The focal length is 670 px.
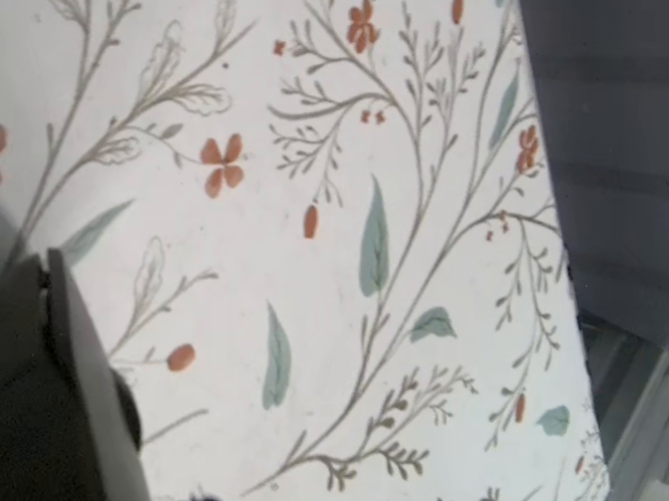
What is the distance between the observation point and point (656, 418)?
428 mm

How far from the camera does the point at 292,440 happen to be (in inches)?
7.59

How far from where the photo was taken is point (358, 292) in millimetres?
204

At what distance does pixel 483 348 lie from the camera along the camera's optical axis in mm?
268

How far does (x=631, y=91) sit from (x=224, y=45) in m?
0.24

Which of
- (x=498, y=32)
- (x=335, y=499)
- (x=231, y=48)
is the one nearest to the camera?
(x=231, y=48)

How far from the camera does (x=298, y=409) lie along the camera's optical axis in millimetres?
192

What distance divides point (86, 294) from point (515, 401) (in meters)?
0.20

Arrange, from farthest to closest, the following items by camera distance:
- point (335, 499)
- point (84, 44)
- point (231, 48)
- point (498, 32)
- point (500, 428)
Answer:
point (500, 428), point (498, 32), point (335, 499), point (231, 48), point (84, 44)

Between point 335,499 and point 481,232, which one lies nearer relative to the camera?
point 335,499

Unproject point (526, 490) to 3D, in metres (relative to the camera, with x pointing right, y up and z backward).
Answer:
(0.063, -0.081, -0.310)

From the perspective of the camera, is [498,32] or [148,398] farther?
[498,32]

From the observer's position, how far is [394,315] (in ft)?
0.72

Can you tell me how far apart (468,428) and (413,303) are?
6.1cm

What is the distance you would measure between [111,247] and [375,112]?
3.53 inches

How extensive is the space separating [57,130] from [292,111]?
66mm

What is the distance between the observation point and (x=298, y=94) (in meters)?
0.17

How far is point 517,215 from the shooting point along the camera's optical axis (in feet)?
0.89

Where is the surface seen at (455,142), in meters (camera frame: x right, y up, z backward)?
(0.034, 0.032, -0.230)

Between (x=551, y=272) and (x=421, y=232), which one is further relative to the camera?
(x=551, y=272)

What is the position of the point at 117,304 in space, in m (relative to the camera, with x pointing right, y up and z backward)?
(-0.044, -0.011, -0.137)

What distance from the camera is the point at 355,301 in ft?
0.67

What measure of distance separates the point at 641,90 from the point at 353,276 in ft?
0.63
